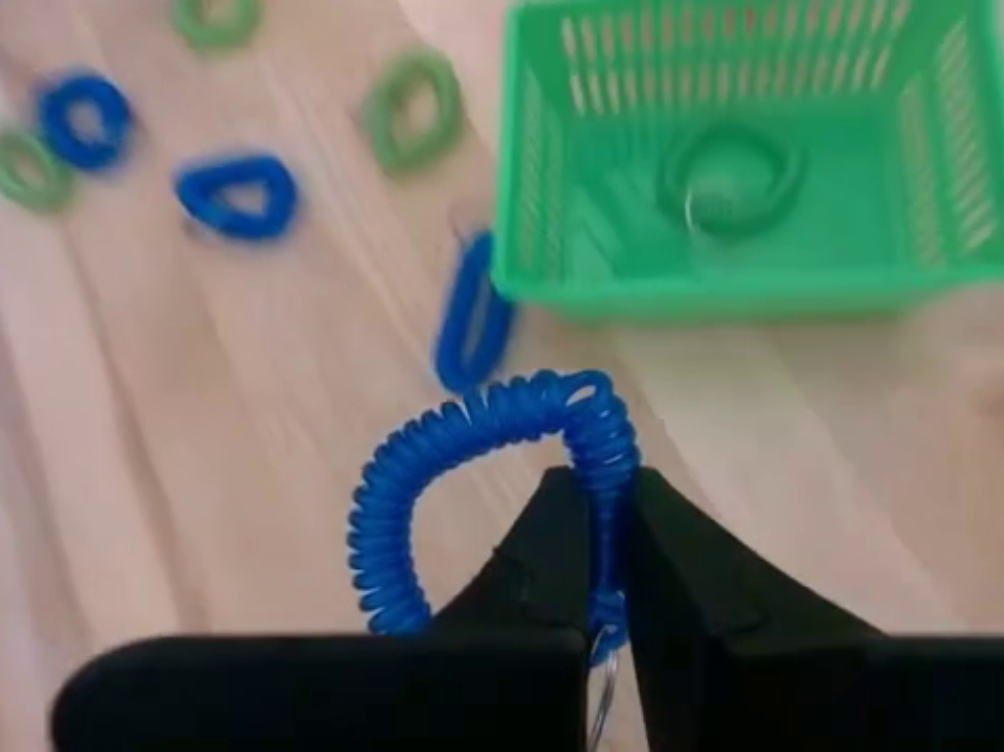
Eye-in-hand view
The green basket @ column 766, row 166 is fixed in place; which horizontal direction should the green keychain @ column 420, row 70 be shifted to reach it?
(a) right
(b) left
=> a
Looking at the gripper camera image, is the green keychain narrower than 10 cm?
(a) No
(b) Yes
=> b
